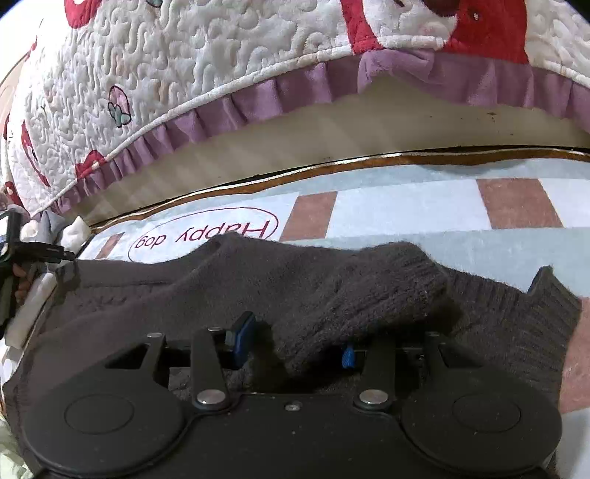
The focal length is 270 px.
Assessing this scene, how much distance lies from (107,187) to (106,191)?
0.037 m

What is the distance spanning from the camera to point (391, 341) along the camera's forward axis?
0.278 ft

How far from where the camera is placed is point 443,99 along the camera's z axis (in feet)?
0.554

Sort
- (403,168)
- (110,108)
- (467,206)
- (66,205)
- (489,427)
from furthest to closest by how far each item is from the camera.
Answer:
(66,205)
(110,108)
(403,168)
(467,206)
(489,427)

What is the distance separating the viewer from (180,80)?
0.265 metres

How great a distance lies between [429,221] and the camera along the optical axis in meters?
0.197

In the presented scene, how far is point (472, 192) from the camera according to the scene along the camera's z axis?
19.7 centimetres

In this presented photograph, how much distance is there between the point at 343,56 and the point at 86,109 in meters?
0.434

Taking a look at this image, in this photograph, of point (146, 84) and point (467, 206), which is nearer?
point (467, 206)

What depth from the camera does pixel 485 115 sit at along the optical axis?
0.659 feet

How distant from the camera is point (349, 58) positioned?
0.198 metres

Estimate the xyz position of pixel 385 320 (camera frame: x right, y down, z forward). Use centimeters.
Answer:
(3.3, 2.2, 9.1)

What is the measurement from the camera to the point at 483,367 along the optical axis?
0.061m

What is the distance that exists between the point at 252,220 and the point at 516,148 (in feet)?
1.004

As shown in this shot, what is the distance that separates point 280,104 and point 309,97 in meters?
0.033

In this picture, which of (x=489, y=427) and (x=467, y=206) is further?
(x=467, y=206)

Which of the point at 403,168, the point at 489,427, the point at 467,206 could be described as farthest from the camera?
the point at 403,168

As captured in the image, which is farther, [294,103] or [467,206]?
[294,103]

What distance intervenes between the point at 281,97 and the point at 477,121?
0.678ft

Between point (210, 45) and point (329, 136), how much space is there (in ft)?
0.565

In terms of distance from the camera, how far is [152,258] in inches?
13.29

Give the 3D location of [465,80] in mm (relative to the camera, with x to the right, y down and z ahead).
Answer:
(135, -139, 152)

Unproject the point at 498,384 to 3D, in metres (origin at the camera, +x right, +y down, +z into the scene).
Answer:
(0.055, 0.034, 0.052)
